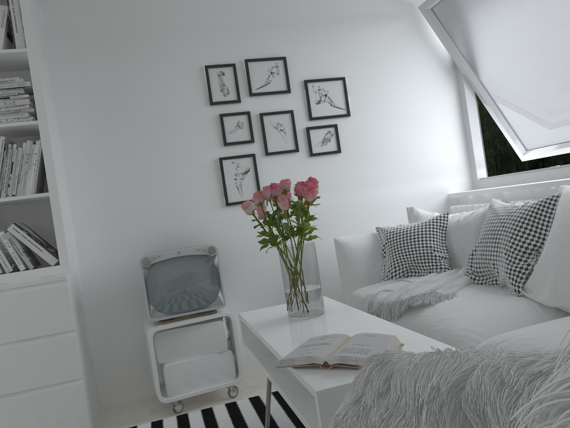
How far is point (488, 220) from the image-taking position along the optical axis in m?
2.53

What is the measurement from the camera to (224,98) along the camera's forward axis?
3.11m

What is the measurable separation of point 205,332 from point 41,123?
54.8 inches

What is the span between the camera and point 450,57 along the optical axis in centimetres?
354

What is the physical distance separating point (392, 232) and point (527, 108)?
4.25ft

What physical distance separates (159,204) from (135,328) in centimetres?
75

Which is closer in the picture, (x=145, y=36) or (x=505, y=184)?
(x=145, y=36)

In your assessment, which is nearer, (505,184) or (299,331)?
(299,331)

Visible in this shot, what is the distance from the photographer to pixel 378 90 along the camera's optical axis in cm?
339

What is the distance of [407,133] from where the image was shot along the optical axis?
3438 millimetres

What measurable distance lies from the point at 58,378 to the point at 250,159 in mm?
1626

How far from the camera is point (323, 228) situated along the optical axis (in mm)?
3262

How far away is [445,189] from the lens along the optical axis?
3502 mm

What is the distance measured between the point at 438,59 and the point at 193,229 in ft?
6.88

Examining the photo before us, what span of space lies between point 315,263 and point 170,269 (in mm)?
918

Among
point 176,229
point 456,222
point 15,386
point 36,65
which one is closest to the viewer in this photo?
point 15,386

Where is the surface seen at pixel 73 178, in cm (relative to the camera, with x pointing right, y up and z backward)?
(-123, 21, -288)

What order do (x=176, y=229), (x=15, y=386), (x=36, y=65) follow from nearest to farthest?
(x=15, y=386) < (x=36, y=65) < (x=176, y=229)

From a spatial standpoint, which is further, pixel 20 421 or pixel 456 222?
pixel 456 222

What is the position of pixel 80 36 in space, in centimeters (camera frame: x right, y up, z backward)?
(-120, 105, -291)

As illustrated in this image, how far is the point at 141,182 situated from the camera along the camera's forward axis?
297cm

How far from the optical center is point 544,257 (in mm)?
2059

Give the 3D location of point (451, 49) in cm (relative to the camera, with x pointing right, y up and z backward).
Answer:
(115, 114, -342)
